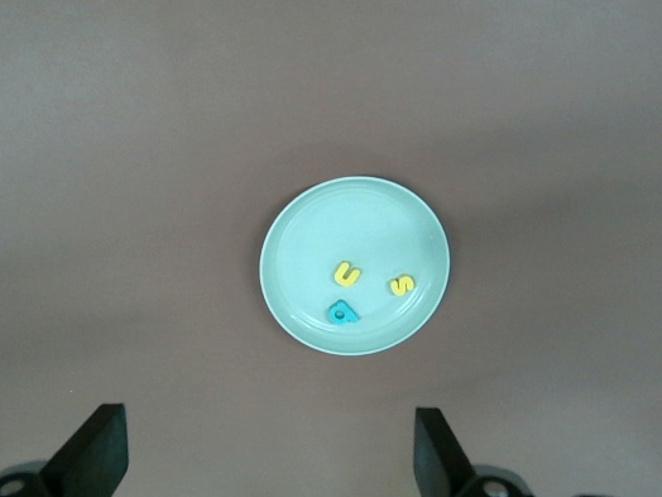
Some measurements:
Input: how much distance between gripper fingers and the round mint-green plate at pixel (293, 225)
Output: 0.356 m
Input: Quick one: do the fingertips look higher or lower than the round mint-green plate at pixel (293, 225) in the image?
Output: lower
